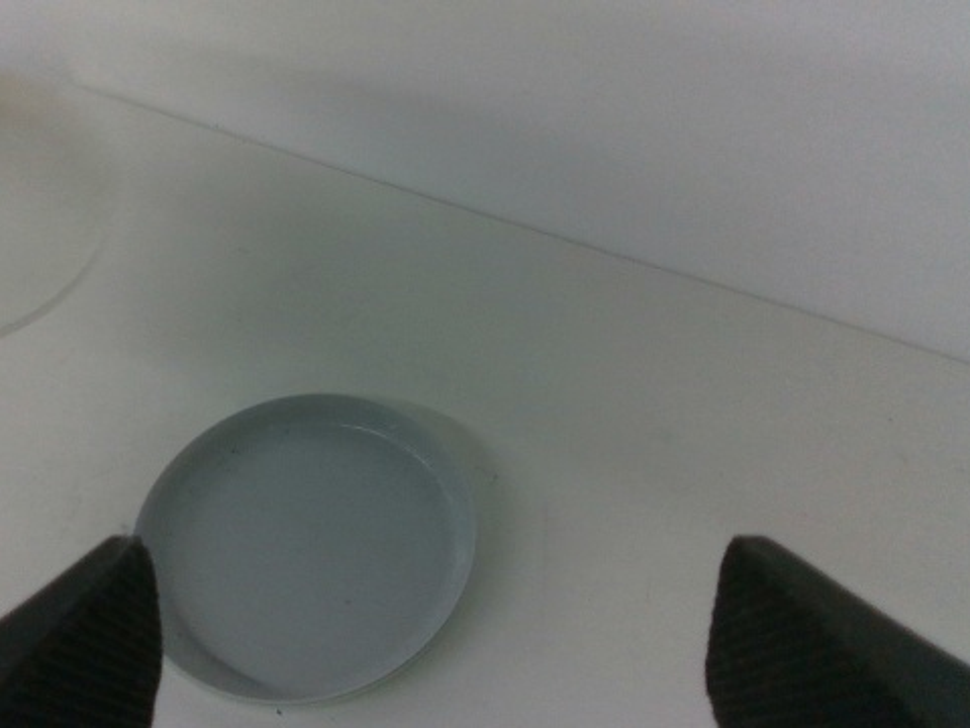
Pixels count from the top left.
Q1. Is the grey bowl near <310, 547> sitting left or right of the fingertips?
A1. Left.

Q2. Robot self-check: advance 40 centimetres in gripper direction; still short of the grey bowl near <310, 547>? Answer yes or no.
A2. No.

